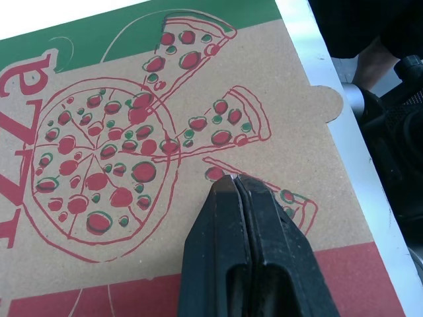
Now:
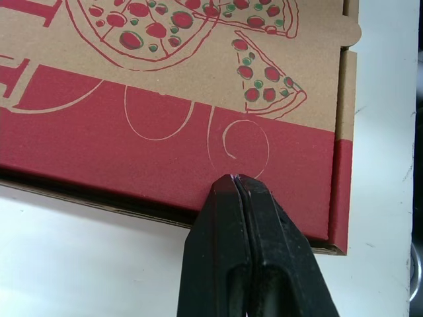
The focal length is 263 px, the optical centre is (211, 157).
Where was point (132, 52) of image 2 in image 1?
[103, 237]
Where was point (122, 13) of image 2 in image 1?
[82, 193]
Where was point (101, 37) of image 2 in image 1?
[67, 233]
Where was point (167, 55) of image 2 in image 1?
[141, 224]
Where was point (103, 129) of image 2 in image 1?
out of view
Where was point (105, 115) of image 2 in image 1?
out of view
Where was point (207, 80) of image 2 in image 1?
hidden
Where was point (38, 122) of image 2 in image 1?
out of view
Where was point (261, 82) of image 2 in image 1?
hidden
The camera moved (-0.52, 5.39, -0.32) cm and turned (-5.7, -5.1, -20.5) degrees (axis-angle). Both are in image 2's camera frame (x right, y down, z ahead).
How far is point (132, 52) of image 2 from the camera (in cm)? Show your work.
Same point in image 1: (103, 237)
Lens distortion: small
With the camera's turn undone = (103, 237) rotated by (5.7, 5.1, 20.5) degrees = (115, 171)
Disparity in y = 171 - 52 = 119 px
Pixels from centre = 171 - 157 = 14 px
Depth = (focal length × move down - pixels from centre × move ahead) / disparity = (263 × 5.39 - 14 × (-0.32)) / 119 = (1417.57 - (-4.48)) / 119 = 1422.05 / 119 = 11.9 cm
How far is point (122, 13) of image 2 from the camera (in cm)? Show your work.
Same point in image 1: (82, 193)
Lens distortion: small
With the camera's turn undone = (82, 193) rotated by (5.7, 5.1, 20.5) degrees = (110, 125)
Disparity in y = 125 - 13 = 112 px
Pixels from centre = 125 - 157 = -32 px
Depth = (focal length × move down - pixels from centre × move ahead) / disparity = (263 × 5.39 - (-32) × (-0.32)) / 112 = (1417.57 - 10.24) / 112 = 1407.33 / 112 = 12.6 cm
